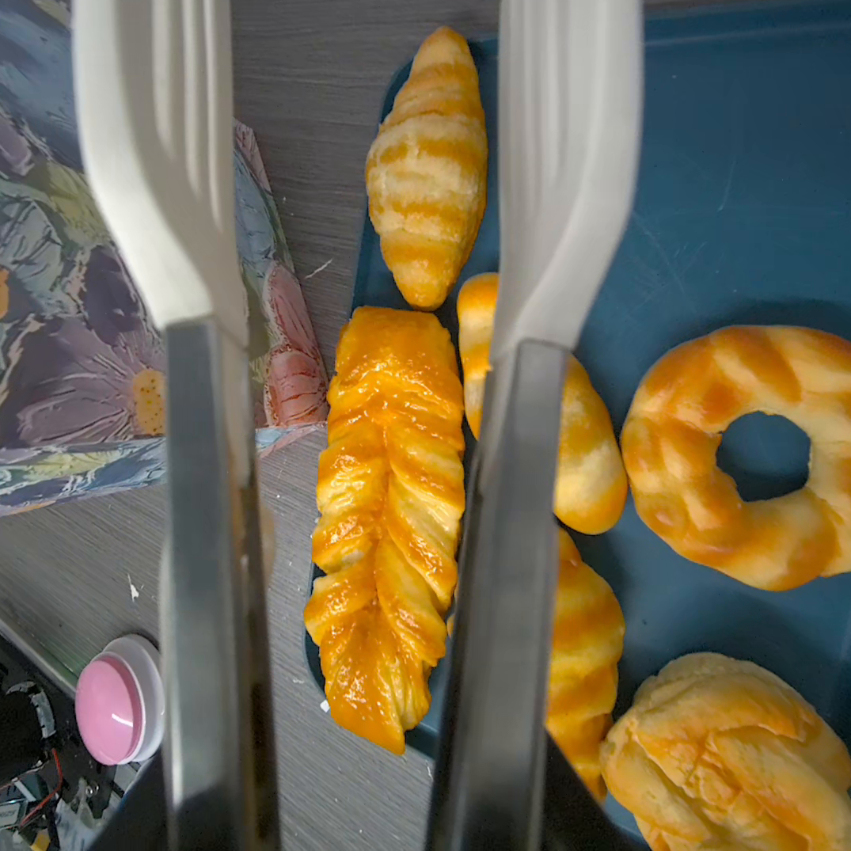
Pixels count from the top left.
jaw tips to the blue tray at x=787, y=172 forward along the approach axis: 19 centimeters
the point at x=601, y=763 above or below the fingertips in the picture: below
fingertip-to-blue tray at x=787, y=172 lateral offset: 19 centimeters right
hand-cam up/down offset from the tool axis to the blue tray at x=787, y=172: 6 centimeters up
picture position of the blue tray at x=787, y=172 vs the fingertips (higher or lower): higher
